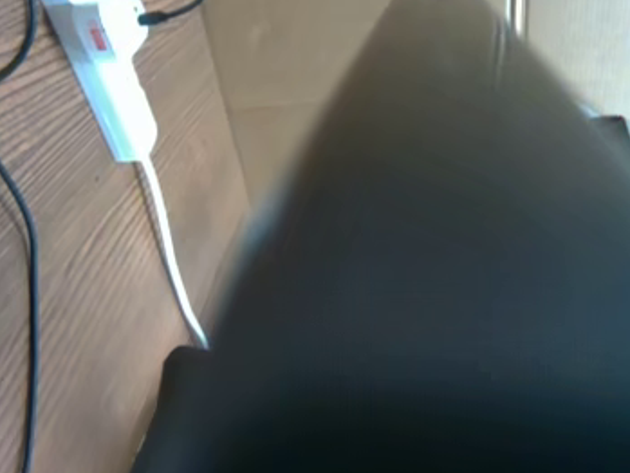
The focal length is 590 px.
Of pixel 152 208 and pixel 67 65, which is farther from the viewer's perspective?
pixel 152 208

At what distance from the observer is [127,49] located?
500 mm

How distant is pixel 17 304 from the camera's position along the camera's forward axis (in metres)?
0.43

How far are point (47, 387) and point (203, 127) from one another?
1.432 ft

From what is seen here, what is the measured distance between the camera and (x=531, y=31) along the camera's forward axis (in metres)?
0.80

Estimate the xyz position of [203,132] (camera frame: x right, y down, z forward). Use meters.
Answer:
(-0.145, -0.137, 0.804)

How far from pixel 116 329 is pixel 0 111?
21.2 cm

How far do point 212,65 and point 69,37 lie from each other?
0.37m

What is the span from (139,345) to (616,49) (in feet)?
2.42

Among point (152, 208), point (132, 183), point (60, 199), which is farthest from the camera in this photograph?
point (152, 208)

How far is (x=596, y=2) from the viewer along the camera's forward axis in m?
0.77

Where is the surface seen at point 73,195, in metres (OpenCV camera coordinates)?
(-0.194, -0.033, 0.505)

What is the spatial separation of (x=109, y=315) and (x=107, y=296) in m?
0.02

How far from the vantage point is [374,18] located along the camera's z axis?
817mm

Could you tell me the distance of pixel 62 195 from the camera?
0.49 metres

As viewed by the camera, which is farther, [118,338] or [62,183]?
[118,338]

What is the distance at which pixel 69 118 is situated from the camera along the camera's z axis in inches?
20.13

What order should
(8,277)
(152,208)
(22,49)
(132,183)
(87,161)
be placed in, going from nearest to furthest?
(8,277) < (22,49) < (87,161) < (132,183) < (152,208)

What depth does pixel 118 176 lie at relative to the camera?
578 millimetres

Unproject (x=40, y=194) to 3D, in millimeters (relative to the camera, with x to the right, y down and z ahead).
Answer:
(-203, -31, 467)

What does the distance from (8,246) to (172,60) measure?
36.8 cm

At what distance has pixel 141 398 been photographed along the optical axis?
0.59 meters

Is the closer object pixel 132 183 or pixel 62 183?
pixel 62 183
